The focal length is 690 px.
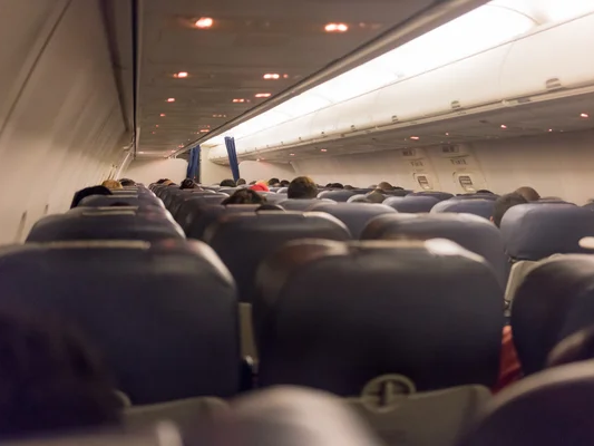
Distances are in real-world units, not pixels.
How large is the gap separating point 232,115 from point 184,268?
1276 centimetres

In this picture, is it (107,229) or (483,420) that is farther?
(107,229)

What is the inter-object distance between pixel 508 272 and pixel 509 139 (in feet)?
32.7

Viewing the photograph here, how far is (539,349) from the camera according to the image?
2.02 m

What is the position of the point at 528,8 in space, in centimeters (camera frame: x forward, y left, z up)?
(942, -317, 294)

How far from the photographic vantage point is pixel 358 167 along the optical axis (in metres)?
24.6

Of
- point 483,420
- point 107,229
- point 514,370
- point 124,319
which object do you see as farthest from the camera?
point 107,229

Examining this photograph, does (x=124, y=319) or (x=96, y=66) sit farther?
(x=96, y=66)

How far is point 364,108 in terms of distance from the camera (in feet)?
44.9

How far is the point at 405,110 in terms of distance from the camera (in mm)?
11650

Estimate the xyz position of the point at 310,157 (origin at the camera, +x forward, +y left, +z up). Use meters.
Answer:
(27.86, -0.54, 2.64)

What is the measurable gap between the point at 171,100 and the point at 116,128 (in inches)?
215

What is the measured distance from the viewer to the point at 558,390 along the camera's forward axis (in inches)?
36.6

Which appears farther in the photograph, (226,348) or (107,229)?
(107,229)

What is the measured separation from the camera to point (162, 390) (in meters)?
1.81

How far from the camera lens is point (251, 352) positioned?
10.6 ft

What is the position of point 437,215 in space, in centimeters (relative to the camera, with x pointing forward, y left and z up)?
(360, -74, 4)

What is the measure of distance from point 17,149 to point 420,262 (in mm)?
5139

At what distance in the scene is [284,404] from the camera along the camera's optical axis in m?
0.79

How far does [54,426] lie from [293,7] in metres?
4.52

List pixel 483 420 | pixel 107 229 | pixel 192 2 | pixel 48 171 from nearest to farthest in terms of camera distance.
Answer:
pixel 483 420, pixel 107 229, pixel 192 2, pixel 48 171

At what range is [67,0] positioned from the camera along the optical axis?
4.44 metres

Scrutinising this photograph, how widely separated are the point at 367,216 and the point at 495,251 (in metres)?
1.65
